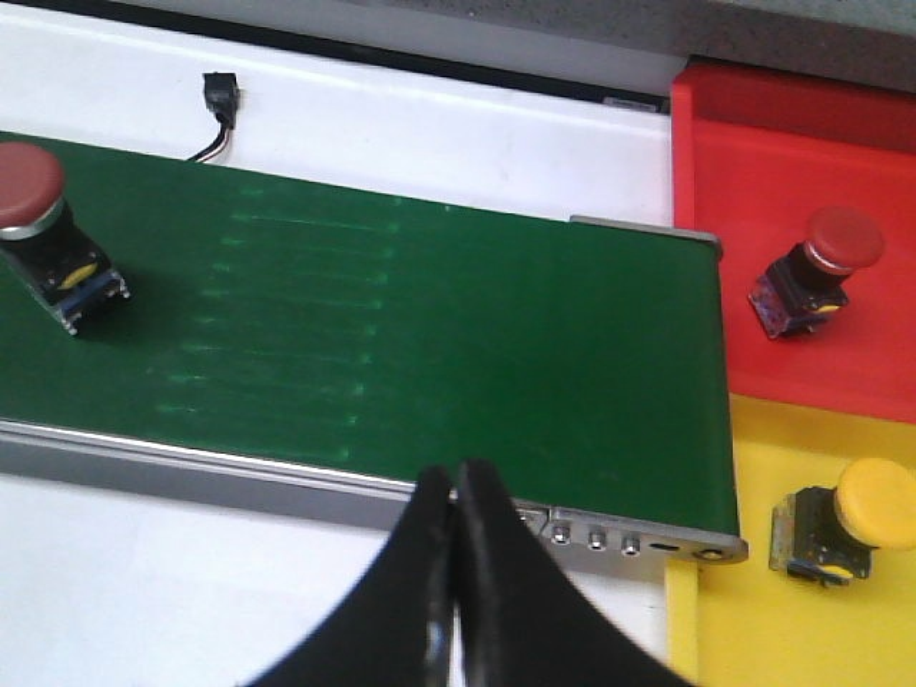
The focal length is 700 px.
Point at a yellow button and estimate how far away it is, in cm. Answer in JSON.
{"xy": [876, 490], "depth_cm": 28.7}
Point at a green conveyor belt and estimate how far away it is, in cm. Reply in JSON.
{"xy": [307, 322], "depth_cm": 31.5}
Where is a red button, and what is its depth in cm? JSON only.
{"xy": [30, 171], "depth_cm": 24.9}
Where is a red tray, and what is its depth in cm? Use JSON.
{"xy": [775, 146], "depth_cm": 49.6}
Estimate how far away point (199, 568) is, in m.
0.323
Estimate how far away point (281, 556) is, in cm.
32.9
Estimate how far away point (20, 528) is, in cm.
32.6
